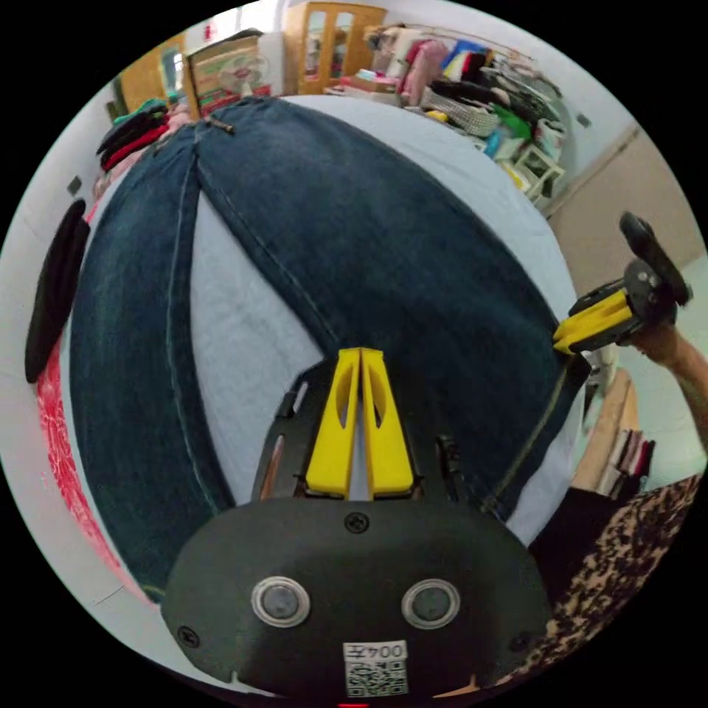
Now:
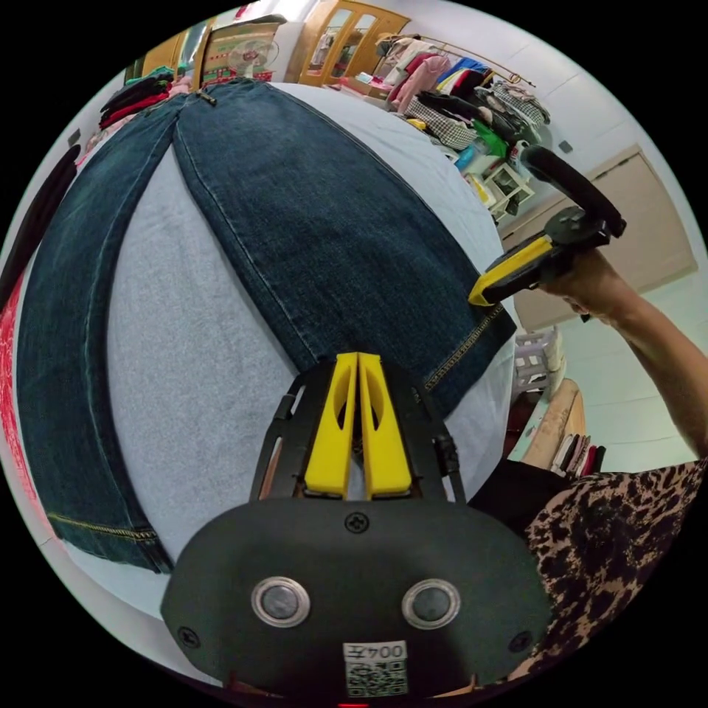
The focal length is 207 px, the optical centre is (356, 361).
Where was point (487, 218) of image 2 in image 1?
[550, 237]
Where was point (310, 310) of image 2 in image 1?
[438, 409]
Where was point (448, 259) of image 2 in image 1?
[535, 312]
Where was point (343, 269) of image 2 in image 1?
[459, 356]
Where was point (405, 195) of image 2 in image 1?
[488, 237]
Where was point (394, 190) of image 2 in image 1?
[476, 234]
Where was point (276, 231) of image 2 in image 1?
[387, 320]
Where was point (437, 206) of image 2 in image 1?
[513, 242]
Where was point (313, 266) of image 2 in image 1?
[433, 359]
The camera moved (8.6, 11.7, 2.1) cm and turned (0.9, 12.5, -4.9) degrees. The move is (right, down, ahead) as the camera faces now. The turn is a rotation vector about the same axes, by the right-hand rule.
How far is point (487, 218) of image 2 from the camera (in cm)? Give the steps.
Same point in image 1: (550, 237)
Lens distortion: too large to triangulate
Estimated depth ≈ 42.5 cm
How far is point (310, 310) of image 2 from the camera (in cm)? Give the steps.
Same point in image 1: (438, 409)
Lens distortion: small
Without the rotation = (438, 409) rotated by (-0.9, -12.5, 4.9) degrees = (385, 414)
Parallax in y = 414 - 310 = 104 px
Pixels from centre = 414 - 361 = 53 px
Depth = (focal length × move down - pixels from centre × move ahead) / parallax = (207 × 11.7 - 53 × 2.1) / 104 = (2421.9 - 111.3) / 104 = 2310.6 / 104 = 22.2 cm
